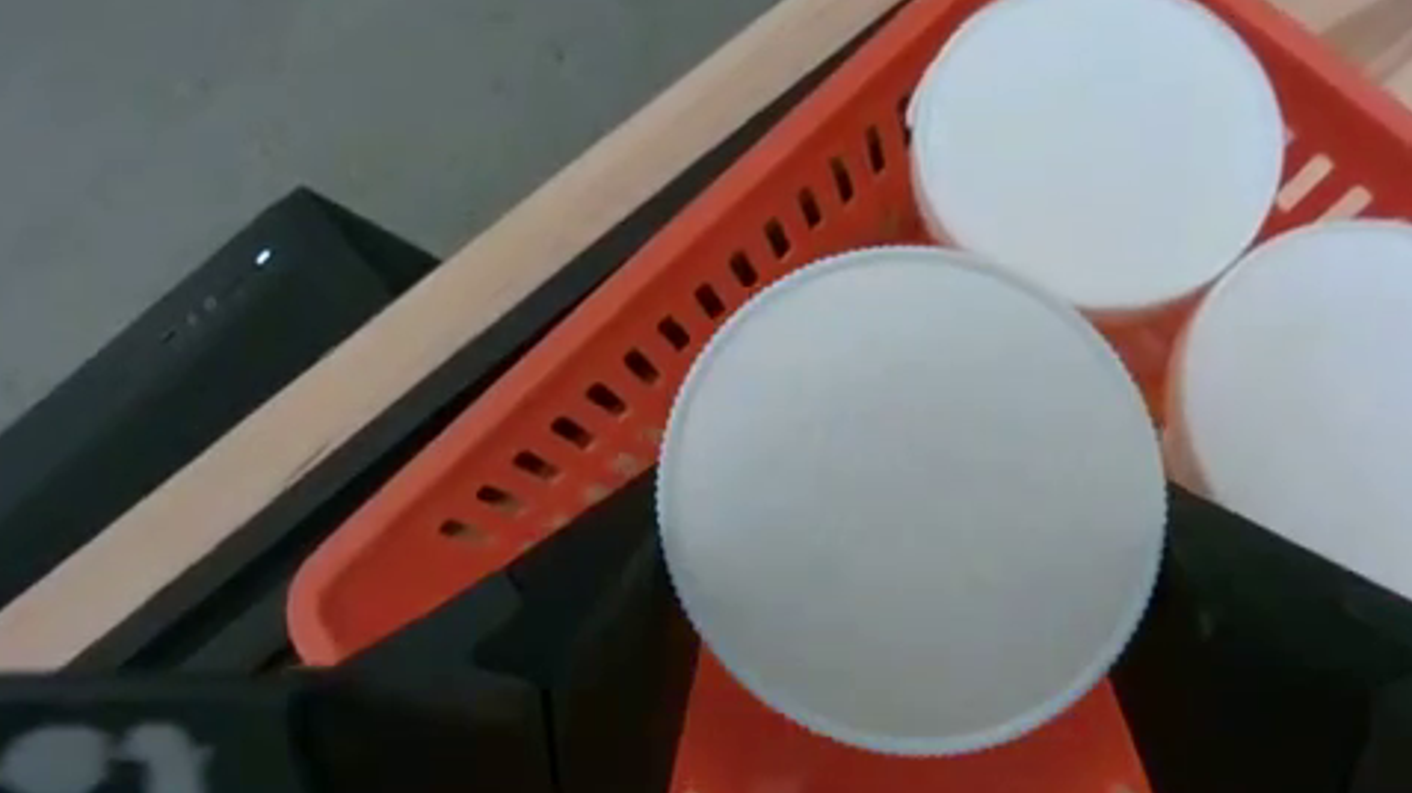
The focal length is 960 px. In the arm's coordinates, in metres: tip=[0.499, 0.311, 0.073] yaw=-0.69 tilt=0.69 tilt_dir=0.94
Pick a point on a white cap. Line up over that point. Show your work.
White cap: at (910, 474)
Where the gripper would land: (903, 499)
Gap right in the picture: about 0.000 m
Gap up in the picture: about -0.003 m
Picture right, in the arm's axes = (cos(yaw), sin(yaw)) = (cos(-0.69), sin(-0.69)) = (0.771, -0.637)
Picture up, in the arm's axes = (-sin(yaw), cos(yaw)) = (0.637, 0.771)
Move = gap right * picture right + gap up * picture up = 0.000 * (0.771, -0.637) + (-0.003) * (0.637, 0.771) = (-0.002, -0.002) m
Goal = tip + move = (0.499, 0.311) + (-0.002, -0.002) = (0.497, 0.309) m
Length of the move = sqrt((-0.002)^2 + (-0.002)^2) = 0.003 m
Lined up before moving (within 0.02 m)? 0.003 < 0.02, so yes
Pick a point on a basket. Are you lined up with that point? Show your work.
Basket: at (555, 439)
Where the gripper would land: (903, 499)
Gap right in the picture: about -0.047 m
Gap up in the picture: about 0.012 m
Picture right, in the arm's axes = (cos(yaw), sin(yaw)) = (cos(-0.69), sin(-0.69)) = (0.771, -0.637)
Picture up, in the arm's axes = (-sin(yaw), cos(yaw)) = (0.637, 0.771)
Move = gap right * picture right + gap up * picture up = -0.047 * (0.771, -0.637) + 0.012 * (0.637, 0.771) = (-0.029, 0.039) m
Goal = tip + move = (0.499, 0.311) + (-0.029, 0.039) = (0.470, 0.350) m
Length of the move = sqrt((-0.029)^2 + 0.039^2) = 0.049 m
Lined up (within 0.02 m)? 0.049 >= 0.02, so no
